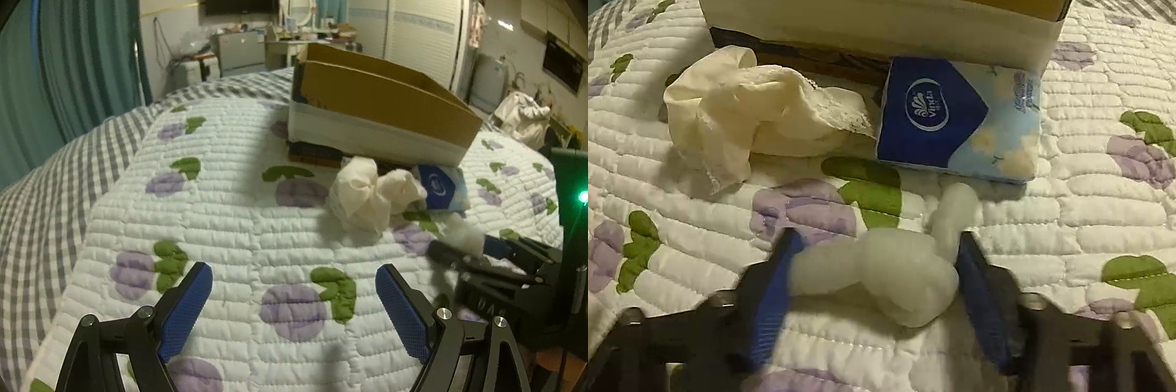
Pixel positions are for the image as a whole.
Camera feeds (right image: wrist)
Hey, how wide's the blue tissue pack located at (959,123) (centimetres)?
Approx. 7 centimetres.
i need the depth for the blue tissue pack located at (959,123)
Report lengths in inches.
Approx. 5 inches.
